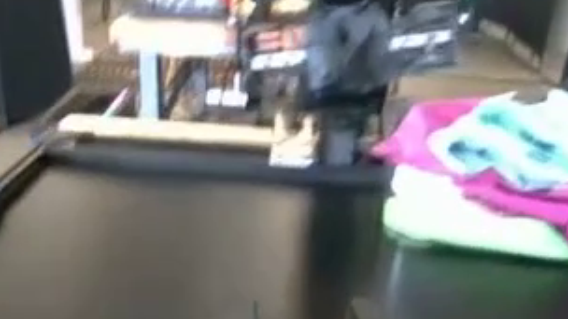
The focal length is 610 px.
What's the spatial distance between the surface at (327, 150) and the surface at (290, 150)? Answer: About 57 millimeters
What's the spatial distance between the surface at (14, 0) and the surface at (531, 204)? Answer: About 3342 millimeters
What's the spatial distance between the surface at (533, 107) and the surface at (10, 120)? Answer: About 3300 millimeters
